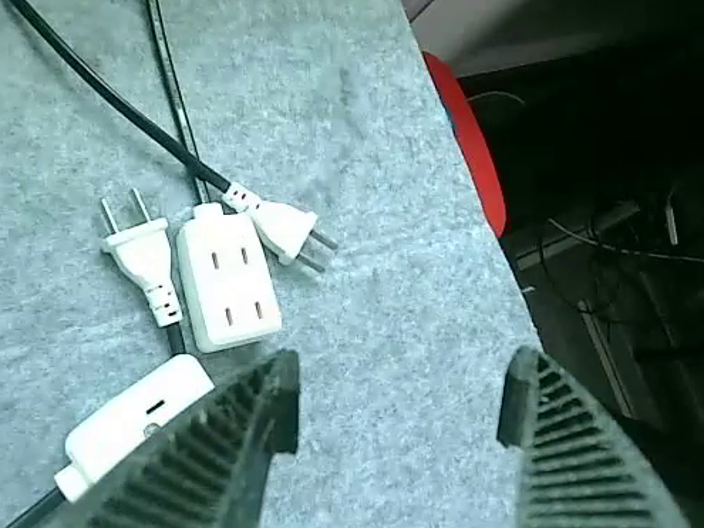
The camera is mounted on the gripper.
Determine the distance from the white outlet block at column 225, row 279 to the loose white two-prong plug at column 138, row 245. Use cm. Roughly is fine. Digits only.
4
Do you think the surface at column 373, row 279 or the white outlet block at column 225, row 279 is closer to the camera?
white outlet block at column 225, row 279
Looking at this photo, is the surface at column 260, row 181 farther from the camera than the loose white two-prong plug at column 138, row 245? Answer yes or no.
Yes.
i need the depth for the surface at column 158, row 441
Use cm. Roughly is fine. Digits only.
10
Please tell me the depth of the surface at column 46, row 199 as seen from the camera. Use cm. Roughly is fine. Digits only.
26
Measured from the camera, is the surface at column 103, row 188 farther than the surface at column 303, row 50? Answer yes or no.
No.
What's the straight distance from the surface at column 103, row 188 over to the surface at column 373, row 279? Use cm. Roughly is fine. Digits only.
14
